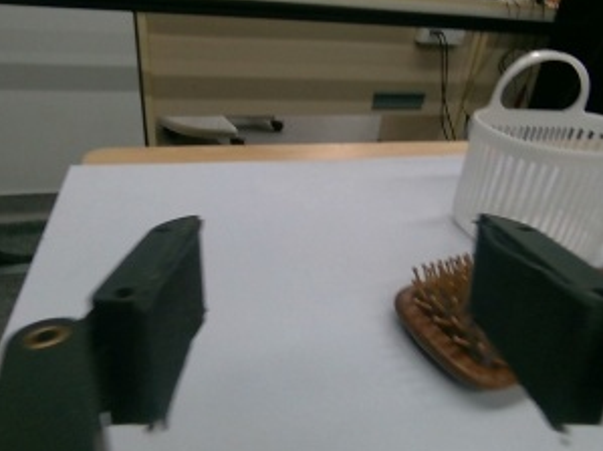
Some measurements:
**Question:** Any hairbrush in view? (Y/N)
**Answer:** Y

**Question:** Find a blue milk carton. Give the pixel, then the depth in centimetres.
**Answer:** No blue milk carton in view, so I can't say.

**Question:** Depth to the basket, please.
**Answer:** 30.2 centimetres

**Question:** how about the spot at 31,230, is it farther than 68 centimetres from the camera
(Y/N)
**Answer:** Y

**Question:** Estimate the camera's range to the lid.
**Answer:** I don't see any lid in this image.

